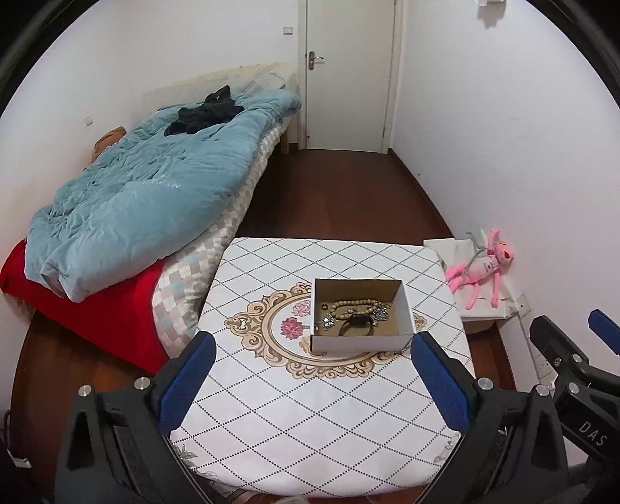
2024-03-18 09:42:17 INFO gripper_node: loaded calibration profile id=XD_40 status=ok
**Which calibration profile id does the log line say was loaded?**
The loaded calibration profile id was XD_40.

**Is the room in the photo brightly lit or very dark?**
Brightly lit

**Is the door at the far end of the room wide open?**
No, the door is closed.

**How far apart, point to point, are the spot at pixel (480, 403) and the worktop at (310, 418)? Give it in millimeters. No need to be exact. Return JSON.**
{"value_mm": 337}

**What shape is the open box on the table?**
The open box is rectangular.

